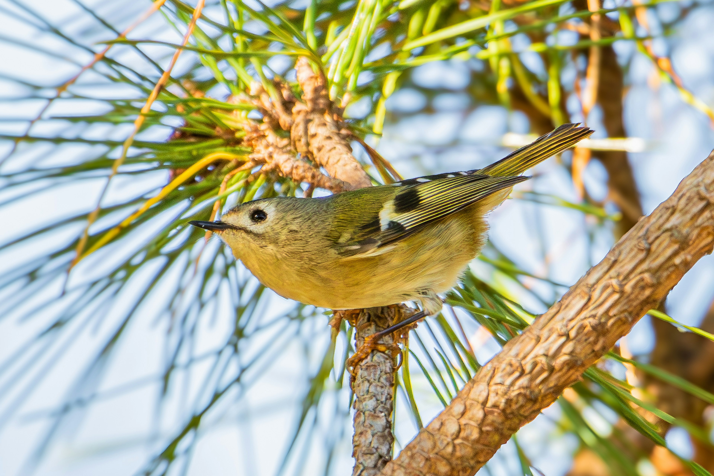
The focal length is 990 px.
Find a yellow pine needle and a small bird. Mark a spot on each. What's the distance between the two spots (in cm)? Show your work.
Yellow pine needle: pixel (158, 198), depth ≈ 18.7 cm
Small bird: pixel (380, 235), depth ≈ 22.9 cm
Offset across the image ≈ 4.4 cm
Depth offset = 22.9 - 18.7 = 4.2 cm
Total distance = sqrt(offset across the image^2 + depth offset^2) = sqrt(4.4^2 + 4.2^2) = 6.1 cm
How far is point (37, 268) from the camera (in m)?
0.201
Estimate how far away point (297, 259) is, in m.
0.222
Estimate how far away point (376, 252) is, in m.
0.224
